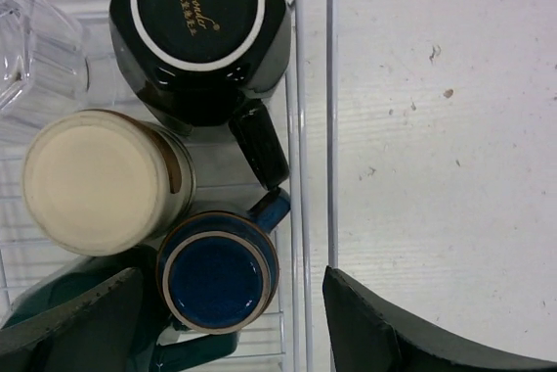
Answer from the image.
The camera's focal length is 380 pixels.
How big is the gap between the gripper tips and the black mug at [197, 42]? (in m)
0.092
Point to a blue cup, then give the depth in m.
[217, 283], 0.180 m
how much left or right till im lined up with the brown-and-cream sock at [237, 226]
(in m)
not in frame
